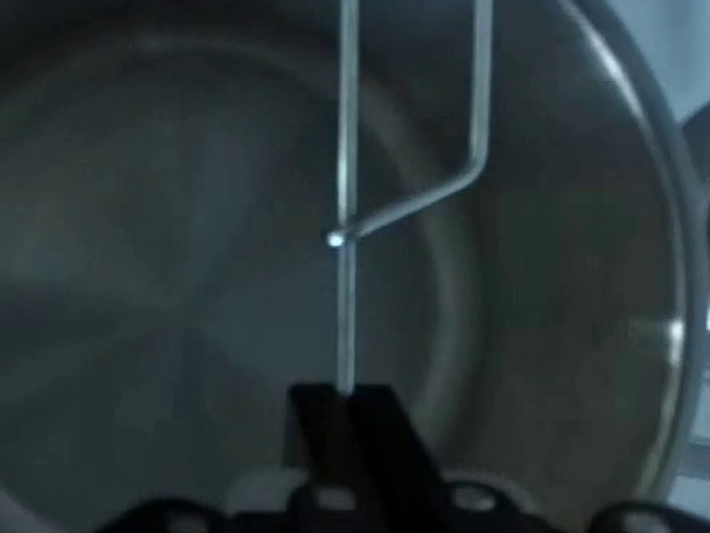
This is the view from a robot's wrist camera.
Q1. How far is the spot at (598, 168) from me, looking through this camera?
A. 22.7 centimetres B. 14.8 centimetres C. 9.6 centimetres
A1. A.

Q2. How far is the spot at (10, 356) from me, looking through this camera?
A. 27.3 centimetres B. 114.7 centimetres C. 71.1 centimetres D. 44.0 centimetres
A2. A.

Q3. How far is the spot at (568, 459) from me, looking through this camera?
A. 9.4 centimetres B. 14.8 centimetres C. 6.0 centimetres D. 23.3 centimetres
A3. D.

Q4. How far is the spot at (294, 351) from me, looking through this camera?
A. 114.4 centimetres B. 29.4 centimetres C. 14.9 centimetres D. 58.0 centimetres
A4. B.

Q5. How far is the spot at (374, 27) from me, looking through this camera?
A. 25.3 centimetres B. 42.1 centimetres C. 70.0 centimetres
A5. A.

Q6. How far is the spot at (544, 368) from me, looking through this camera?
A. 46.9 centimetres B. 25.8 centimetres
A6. B.

